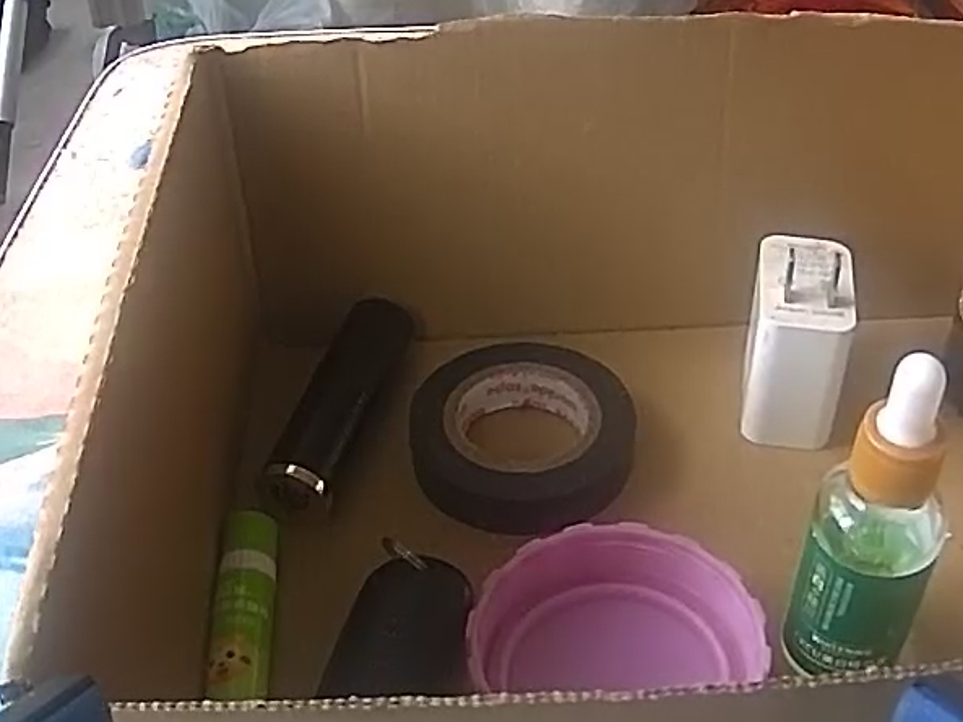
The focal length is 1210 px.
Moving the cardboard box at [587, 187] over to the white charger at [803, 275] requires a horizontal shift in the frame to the right.
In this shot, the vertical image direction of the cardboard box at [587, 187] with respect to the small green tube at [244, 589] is up.
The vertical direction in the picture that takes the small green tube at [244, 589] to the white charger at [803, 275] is up.
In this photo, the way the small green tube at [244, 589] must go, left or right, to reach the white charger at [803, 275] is right.
